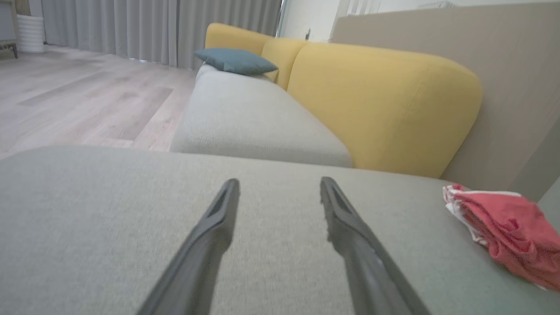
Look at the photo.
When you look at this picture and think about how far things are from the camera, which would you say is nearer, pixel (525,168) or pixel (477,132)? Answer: pixel (525,168)
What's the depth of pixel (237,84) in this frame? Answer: approx. 117.1 cm
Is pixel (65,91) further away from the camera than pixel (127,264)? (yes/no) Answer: yes
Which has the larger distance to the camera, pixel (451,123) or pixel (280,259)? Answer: pixel (451,123)
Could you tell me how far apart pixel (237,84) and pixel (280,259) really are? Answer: approx. 107.3 cm
